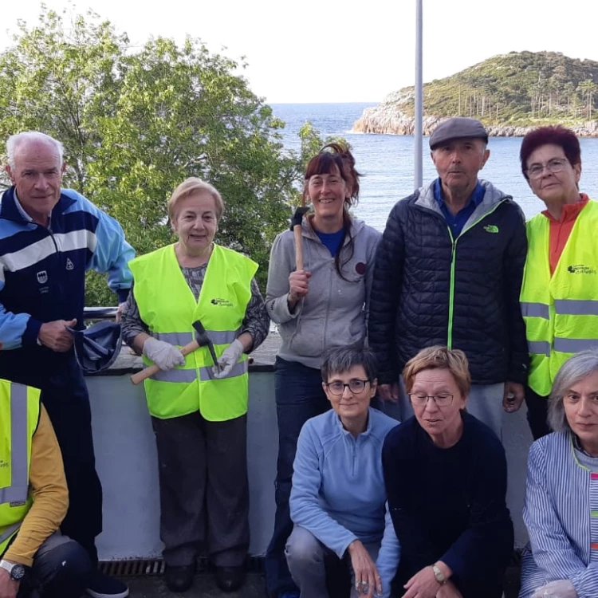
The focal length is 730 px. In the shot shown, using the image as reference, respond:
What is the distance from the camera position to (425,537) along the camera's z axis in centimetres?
244

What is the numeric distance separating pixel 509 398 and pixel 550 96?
5459 cm

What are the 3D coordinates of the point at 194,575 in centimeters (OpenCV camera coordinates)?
(-43, 115, 303)

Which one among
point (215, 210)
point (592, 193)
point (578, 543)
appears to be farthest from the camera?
point (592, 193)

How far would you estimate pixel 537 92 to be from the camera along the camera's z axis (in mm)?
54062

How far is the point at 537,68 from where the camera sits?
56719mm

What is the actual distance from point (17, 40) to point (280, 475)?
70.7ft

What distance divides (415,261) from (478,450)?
699 mm

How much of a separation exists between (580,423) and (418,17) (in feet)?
33.3

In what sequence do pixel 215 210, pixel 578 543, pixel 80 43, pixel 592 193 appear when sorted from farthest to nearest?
1. pixel 592 193
2. pixel 80 43
3. pixel 215 210
4. pixel 578 543

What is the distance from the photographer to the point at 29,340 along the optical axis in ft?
8.52

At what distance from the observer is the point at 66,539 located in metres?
2.53

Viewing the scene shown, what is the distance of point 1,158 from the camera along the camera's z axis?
20750 mm

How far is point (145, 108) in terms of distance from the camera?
18.7 meters

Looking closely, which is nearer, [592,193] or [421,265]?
[421,265]

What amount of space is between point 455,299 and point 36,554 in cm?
168

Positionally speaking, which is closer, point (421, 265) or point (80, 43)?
point (421, 265)

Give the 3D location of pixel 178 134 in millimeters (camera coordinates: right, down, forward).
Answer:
(-3002, -4091, 18156)

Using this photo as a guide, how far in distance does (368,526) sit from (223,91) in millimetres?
17759

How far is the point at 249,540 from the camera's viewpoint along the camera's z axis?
3.12 m

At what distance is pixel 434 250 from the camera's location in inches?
102

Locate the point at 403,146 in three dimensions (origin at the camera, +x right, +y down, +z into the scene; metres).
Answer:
(11.26, -16.39, 78.44)
